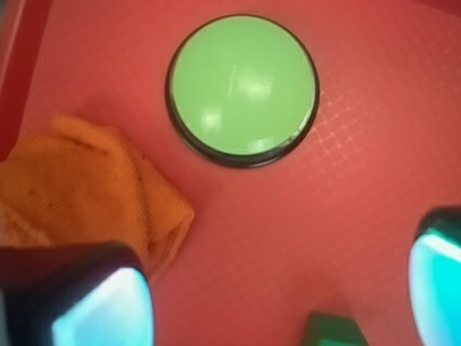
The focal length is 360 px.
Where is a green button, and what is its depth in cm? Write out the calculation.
Pixel: (241, 83)
Opposite edges: (167, 91), (318, 91)
Size in the image = 318 - 167 = 151 px
Real size ≈ 7.7 cm
Depth = focal length * real size / size in the image = 360 * 7.7 / 151 = 18.4 cm
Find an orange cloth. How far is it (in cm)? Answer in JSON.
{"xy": [71, 184], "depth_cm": 17.1}
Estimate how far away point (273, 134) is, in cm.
18.2
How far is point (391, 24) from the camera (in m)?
0.22
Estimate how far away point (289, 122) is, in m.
0.18
